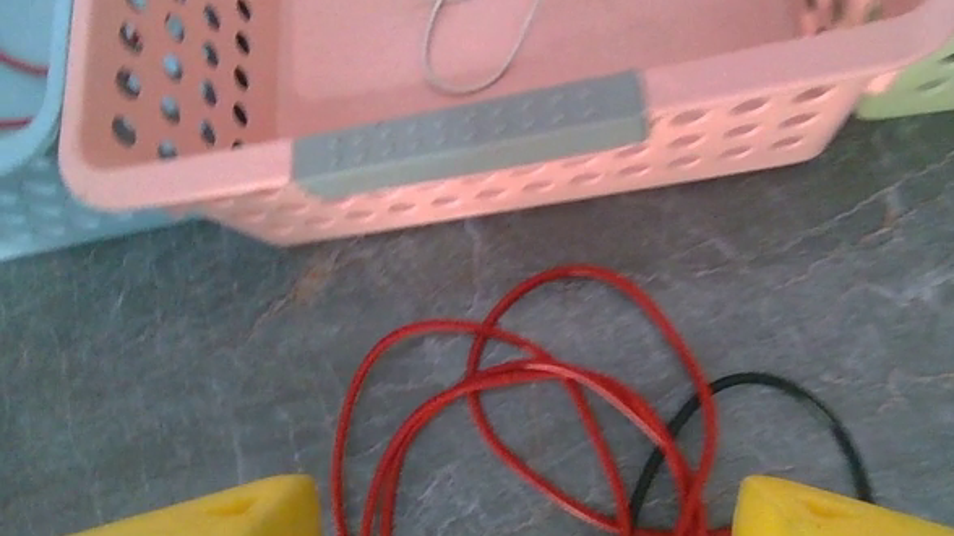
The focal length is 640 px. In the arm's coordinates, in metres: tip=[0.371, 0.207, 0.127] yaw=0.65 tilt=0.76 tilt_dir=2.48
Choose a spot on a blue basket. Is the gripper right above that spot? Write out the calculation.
Blue basket: pixel (41, 216)
Spot straight below the gripper: (607, 476)
Error right in the picture: about -0.186 m
Error up in the picture: about 0.084 m
Picture right, in the arm's axes = (cos(yaw), sin(yaw)) = (cos(0.65), sin(0.65)) = (0.796, 0.605)
Picture up, in the arm's axes = (-sin(yaw), cos(yaw)) = (-0.605, 0.796)
Move = error right * picture right + error up * picture up = -0.186 * (0.796, 0.605) + 0.084 * (-0.605, 0.796) = (-0.199, -0.046) m
New position = tip + move = (0.371, 0.207) + (-0.199, -0.046) = (0.172, 0.161) m
Length of the move = sqrt((-0.199)^2 + (-0.046)^2) = 0.204 m
Lined up (within 0.02 m)? 0.204 >= 0.02, so no
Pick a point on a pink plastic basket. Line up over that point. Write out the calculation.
Pink plastic basket: pixel (716, 28)
Spot straight below the gripper: (607, 476)
Error right in the picture: about 0.042 m
Error up in the picture: about 0.146 m
Picture right, in the arm's axes = (cos(yaw), sin(yaw)) = (cos(0.65), sin(0.65)) = (0.796, 0.605)
Picture up, in the arm's axes = (-sin(yaw), cos(yaw)) = (-0.605, 0.796)
Move = error right * picture right + error up * picture up = 0.042 * (0.796, 0.605) + 0.146 * (-0.605, 0.796) = (-0.055, 0.142) m
New position = tip + move = (0.371, 0.207) + (-0.055, 0.142) = (0.316, 0.349) m
Length of the move = sqrt((-0.055)^2 + 0.142^2) = 0.152 m
Lined up before the move (within 0.02 m)? 0.152 >= 0.02, so no
